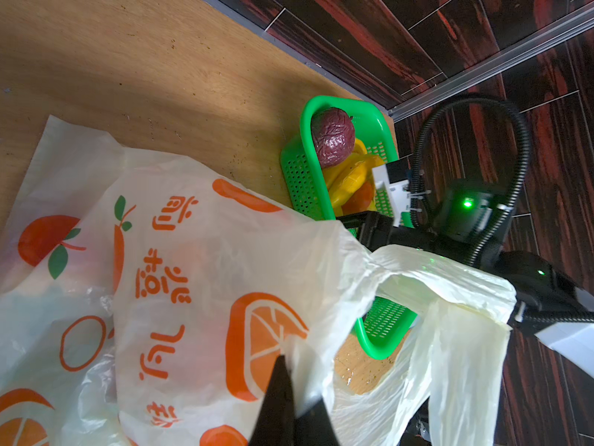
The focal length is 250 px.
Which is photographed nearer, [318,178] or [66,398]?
[66,398]

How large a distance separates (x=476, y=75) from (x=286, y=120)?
0.555 m

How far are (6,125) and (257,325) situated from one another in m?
0.278

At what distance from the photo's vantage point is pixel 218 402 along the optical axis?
103mm

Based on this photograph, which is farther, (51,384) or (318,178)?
(318,178)

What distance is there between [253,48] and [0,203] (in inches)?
14.81

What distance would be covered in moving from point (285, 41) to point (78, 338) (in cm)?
53.2

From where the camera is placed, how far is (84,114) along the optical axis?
0.799 ft

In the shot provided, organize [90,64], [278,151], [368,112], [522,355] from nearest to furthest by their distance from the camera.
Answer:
1. [90,64]
2. [278,151]
3. [368,112]
4. [522,355]

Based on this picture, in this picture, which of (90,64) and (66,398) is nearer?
(66,398)

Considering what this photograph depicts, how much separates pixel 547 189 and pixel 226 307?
2.481 ft

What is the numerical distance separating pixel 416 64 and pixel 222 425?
740 millimetres

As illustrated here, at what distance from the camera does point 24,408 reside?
15.6 centimetres

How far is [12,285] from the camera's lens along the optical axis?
169 mm

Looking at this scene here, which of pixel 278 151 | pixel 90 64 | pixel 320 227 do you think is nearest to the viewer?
pixel 320 227

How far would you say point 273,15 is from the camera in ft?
1.426

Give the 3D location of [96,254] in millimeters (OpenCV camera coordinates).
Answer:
(-152, 22, 185)

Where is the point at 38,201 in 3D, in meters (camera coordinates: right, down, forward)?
(-0.222, -0.017, 0.208)

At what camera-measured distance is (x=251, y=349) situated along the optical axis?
9.5 centimetres

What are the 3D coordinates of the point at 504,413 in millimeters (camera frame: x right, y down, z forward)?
(515, 443, 627)

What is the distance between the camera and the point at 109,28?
0.272 metres

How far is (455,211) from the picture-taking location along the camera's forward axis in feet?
1.020

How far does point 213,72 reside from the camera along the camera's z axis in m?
0.356
